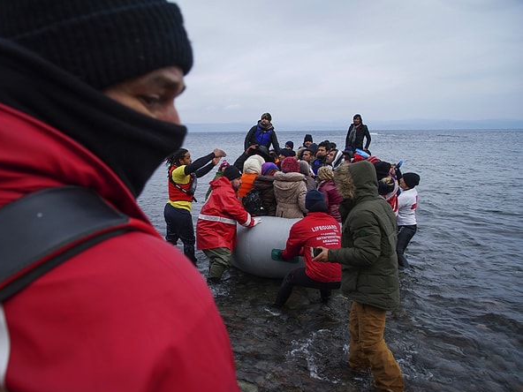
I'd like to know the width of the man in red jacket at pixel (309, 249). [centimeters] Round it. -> 48
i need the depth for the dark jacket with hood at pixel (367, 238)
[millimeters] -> 2771
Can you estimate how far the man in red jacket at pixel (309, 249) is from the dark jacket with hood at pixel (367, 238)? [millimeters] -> 980
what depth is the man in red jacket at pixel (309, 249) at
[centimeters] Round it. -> 373
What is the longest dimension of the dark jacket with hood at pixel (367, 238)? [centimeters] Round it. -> 94
